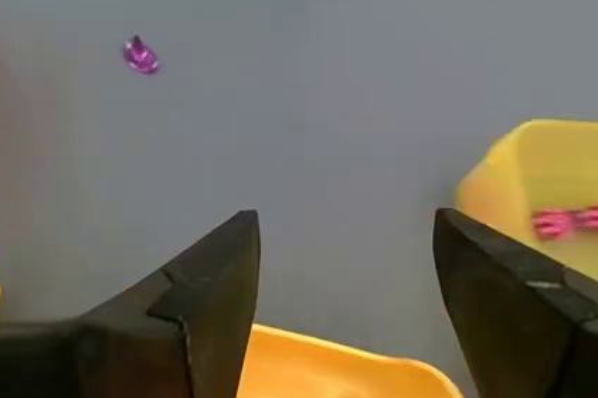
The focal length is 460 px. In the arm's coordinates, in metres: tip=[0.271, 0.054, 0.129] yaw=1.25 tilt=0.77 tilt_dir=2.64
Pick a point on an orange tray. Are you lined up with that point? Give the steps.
Orange tray: pixel (333, 381)
Spot straight below the gripper: (278, 298)
Gap right in the picture ≈ 0.027 m
Gap up in the picture ≈ -0.039 m
Picture right, in the arm's axes = (cos(yaw), sin(yaw)) = (cos(1.25), sin(1.25)) = (0.315, 0.949)
Picture up, in the arm's axes = (-sin(yaw), cos(yaw)) = (-0.949, 0.315)
Move = gap right × picture right + gap up × picture up = 0.027 × (0.315, 0.949) + (-0.039) × (-0.949, 0.315) = (0.046, 0.013) m
Goal = tip + move = (0.271, 0.054) + (0.046, 0.013) = (0.317, 0.067) m
Distance to move = √(0.046² + 0.013²) = 0.048 m
Lined up (within 0.02 m)? 0.048 ≥ 0.02, so no
